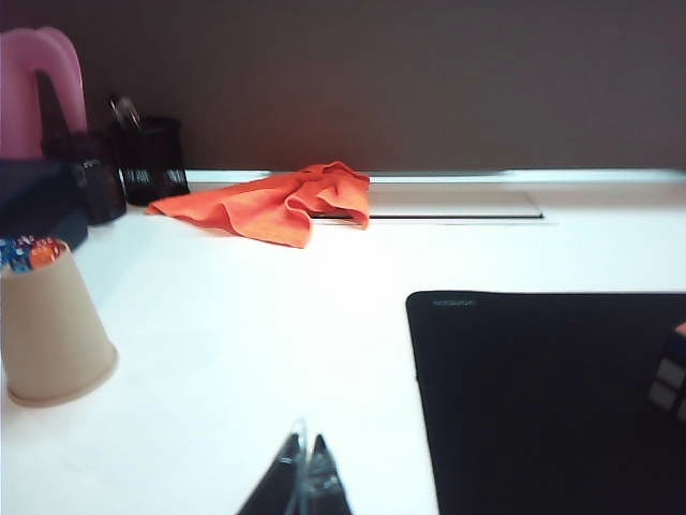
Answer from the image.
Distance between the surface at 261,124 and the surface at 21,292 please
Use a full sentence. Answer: A straight line from the surface at 261,124 to the surface at 21,292 would be 16.8 inches long.
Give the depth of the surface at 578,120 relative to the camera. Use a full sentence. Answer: The surface at 578,120 appears at a camera distance of 25.8 inches.
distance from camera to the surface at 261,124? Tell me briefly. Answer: The depth of the surface at 261,124 is 26.4 inches.
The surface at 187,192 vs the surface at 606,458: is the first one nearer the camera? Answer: no
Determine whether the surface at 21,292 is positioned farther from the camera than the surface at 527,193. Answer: no
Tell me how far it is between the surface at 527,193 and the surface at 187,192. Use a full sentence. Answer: The surface at 527,193 and the surface at 187,192 sit about 18.4 inches from each other.
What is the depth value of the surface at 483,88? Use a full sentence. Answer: From where the picture was taken, the surface at 483,88 is about 25.1 inches away.
